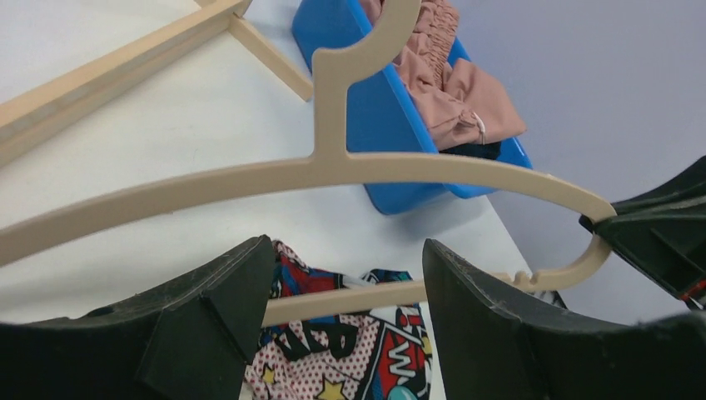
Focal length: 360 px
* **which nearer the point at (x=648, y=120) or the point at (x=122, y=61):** the point at (x=122, y=61)
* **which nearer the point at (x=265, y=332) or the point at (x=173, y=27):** the point at (x=265, y=332)
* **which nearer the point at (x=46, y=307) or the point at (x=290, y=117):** the point at (x=46, y=307)
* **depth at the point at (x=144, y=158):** 30.5 centimeters
